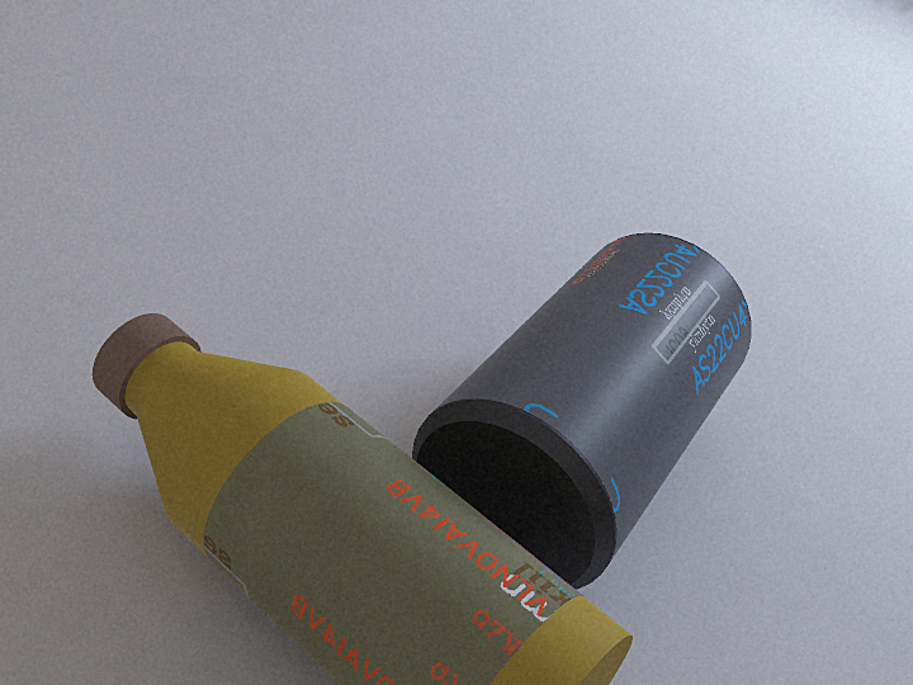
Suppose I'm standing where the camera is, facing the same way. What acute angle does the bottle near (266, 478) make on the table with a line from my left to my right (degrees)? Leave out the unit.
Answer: 41
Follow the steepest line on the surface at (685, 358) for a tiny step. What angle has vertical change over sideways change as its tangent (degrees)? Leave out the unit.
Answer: 38
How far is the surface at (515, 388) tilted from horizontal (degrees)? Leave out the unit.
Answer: 19
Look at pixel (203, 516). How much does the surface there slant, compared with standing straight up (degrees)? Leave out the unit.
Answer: 13
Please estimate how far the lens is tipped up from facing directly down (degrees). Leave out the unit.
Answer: 50
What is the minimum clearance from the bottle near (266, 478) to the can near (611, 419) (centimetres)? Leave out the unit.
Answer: 0.6
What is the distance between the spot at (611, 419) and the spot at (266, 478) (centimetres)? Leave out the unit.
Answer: 9.4
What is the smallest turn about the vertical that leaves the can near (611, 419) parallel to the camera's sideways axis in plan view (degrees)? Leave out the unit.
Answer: 58
